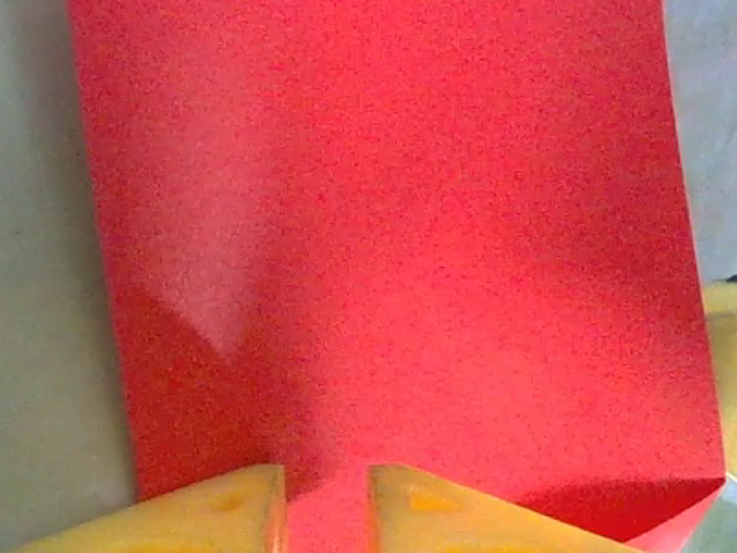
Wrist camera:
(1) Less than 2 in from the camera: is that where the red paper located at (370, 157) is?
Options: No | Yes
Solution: No
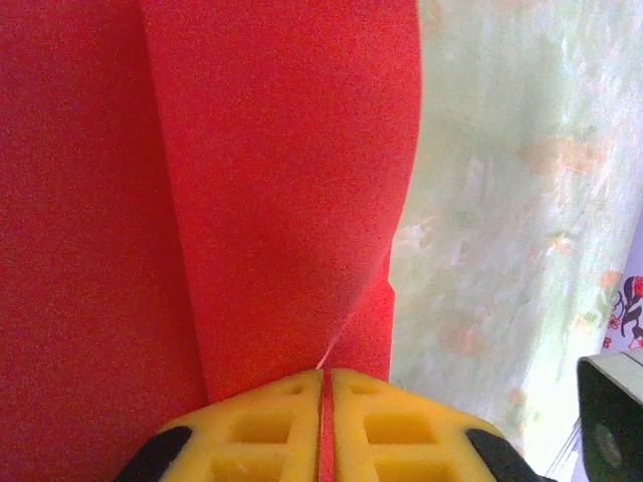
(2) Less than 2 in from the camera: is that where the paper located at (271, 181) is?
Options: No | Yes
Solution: No
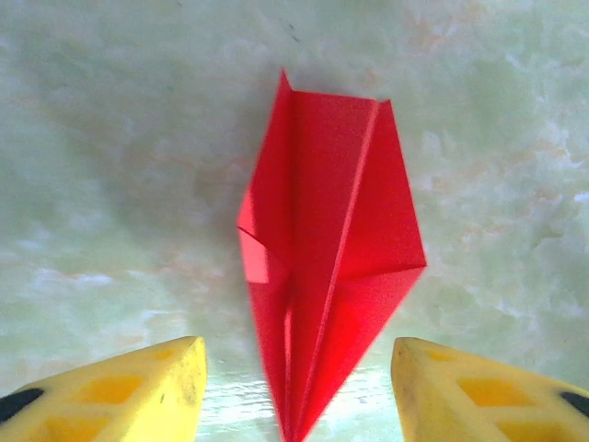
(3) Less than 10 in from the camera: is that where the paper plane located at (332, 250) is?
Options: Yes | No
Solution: Yes
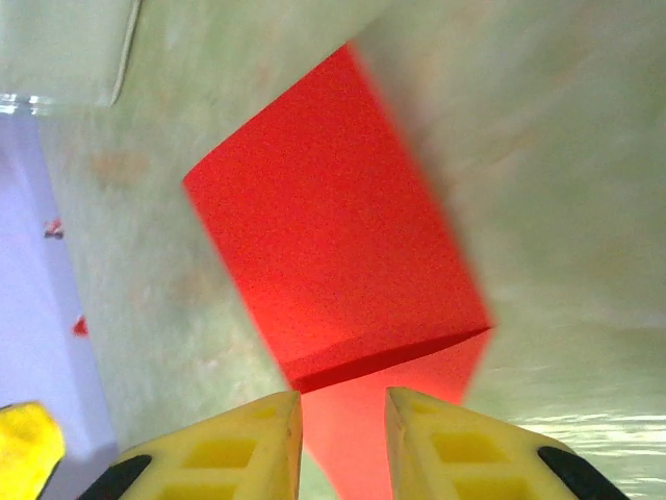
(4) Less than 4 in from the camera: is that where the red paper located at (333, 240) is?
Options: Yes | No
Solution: No
